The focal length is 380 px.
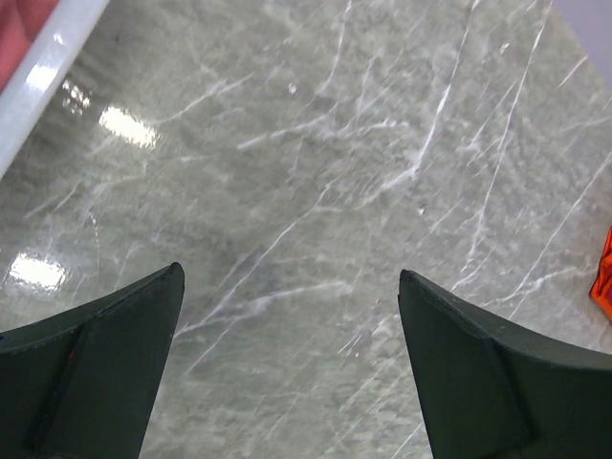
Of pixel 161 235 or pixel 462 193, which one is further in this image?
pixel 462 193

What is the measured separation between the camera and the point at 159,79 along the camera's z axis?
0.260 metres

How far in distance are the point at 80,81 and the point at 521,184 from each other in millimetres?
453

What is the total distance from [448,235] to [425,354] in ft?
1.018

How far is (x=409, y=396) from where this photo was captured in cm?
41.4

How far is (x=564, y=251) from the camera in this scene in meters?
0.501

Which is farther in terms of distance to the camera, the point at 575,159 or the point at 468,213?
the point at 575,159

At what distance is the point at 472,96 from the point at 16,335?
42.2 centimetres

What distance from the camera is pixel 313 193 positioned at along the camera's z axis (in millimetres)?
325

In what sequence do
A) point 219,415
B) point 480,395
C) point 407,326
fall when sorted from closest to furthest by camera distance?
point 480,395
point 407,326
point 219,415

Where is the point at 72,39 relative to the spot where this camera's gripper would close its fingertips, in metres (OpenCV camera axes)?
(-0.088, -0.095, 0.000)

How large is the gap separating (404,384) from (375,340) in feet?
0.242

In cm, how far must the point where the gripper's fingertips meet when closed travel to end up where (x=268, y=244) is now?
16.7

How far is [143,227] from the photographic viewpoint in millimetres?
270

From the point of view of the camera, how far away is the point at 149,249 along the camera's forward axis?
27.4cm

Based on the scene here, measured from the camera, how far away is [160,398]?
0.294 m

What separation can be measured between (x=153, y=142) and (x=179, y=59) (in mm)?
62

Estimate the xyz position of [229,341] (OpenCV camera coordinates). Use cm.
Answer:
(-6.3, 9.2, 31.2)

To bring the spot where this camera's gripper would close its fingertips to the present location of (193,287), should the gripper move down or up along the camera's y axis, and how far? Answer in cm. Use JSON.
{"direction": "down", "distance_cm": 2.6}

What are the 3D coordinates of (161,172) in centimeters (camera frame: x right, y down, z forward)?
(-10.4, -4.3, 27.0)

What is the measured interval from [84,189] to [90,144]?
0.030 metres

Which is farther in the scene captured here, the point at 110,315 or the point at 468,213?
the point at 468,213

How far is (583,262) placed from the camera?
0.525 metres

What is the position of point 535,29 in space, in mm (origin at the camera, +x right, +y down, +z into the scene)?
(257, -226, 413)

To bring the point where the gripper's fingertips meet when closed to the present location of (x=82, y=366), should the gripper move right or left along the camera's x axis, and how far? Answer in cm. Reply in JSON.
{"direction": "left", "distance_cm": 4.4}

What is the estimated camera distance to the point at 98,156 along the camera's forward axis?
0.251 metres

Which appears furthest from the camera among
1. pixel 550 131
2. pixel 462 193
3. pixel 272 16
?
pixel 550 131
